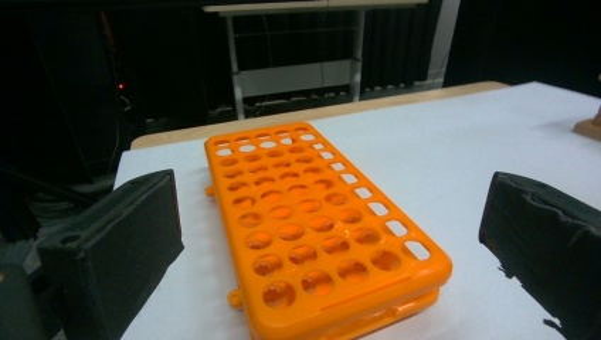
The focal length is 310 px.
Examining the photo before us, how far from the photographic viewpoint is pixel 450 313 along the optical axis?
208mm

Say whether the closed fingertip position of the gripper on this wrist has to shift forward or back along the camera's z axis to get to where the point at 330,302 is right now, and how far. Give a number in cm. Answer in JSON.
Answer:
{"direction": "forward", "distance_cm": 5.0}

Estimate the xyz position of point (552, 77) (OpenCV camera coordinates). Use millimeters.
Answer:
(890, -332, 1081)

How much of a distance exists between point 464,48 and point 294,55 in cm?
102.3

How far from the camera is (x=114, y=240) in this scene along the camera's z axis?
61 millimetres

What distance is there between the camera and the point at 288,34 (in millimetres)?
1940

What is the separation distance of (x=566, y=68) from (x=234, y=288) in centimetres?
131.7

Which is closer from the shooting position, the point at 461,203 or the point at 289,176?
the point at 289,176

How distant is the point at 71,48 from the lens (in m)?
1.114

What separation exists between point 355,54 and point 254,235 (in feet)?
6.011

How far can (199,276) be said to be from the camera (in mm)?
240

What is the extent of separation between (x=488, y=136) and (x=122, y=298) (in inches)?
19.22

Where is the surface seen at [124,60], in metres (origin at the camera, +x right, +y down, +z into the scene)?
(-1.024, -0.642, 1.773)

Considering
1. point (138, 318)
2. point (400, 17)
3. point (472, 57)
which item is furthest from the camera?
point (400, 17)

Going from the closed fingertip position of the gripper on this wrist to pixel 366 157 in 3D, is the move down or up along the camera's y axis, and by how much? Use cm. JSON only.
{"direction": "up", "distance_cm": 2.4}

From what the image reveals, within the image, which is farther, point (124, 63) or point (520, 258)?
point (124, 63)

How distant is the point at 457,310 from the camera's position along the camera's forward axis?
0.209 m

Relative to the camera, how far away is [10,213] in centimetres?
111.2

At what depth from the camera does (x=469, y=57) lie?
140.6 cm

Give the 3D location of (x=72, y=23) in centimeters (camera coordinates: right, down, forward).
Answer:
(-81.8, -53.0, 109.7)

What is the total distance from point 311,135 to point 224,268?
0.179 meters

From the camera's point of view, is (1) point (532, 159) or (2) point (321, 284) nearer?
(2) point (321, 284)

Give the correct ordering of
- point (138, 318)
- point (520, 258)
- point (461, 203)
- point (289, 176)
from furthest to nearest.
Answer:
point (461, 203)
point (289, 176)
point (138, 318)
point (520, 258)

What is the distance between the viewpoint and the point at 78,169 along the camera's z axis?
1.238 meters

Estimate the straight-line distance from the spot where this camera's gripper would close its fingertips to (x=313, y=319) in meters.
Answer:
0.082

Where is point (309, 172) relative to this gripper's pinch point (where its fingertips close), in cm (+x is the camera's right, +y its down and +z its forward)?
(-0.1, -0.6, 16.9)

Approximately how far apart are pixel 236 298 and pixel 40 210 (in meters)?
1.498
